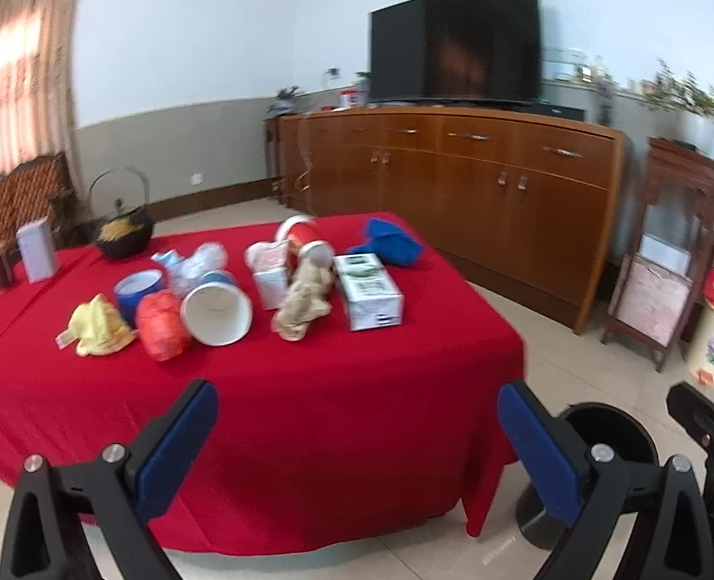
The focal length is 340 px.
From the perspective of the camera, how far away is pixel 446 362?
324 mm

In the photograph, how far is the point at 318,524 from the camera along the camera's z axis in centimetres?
41.0

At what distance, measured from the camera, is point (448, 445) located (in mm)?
384

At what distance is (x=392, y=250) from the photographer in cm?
48.8

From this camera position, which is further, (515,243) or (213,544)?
(515,243)

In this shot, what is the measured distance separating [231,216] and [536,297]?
223.9 centimetres

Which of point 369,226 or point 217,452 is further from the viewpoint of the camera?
point 369,226

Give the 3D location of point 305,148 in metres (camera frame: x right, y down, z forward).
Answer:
(-0.362, -0.989, 2.156)

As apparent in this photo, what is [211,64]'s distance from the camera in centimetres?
214.8

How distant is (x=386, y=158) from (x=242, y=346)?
59.00 inches

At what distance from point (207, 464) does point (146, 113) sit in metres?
2.788

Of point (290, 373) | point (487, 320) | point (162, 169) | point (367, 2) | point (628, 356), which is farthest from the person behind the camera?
point (162, 169)

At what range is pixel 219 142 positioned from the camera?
2.502 m

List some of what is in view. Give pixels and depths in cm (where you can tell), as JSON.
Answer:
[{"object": "blue bag", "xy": [386, 241], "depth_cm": 48.6}, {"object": "beige crumpled wad", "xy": [305, 302], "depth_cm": 34.3}, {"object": "dark jar", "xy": [0, 270]}, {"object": "white tin", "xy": [36, 247]}, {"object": "tipped white paper cup", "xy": [217, 309], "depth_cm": 32.8}, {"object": "TV", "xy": [454, 41], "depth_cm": 131.1}]

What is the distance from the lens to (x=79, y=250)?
634 mm

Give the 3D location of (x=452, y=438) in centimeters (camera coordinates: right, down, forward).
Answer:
(12.1, 18.9, 38.0)

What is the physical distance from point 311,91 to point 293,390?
2888mm

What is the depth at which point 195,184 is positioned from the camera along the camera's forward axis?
2535 millimetres
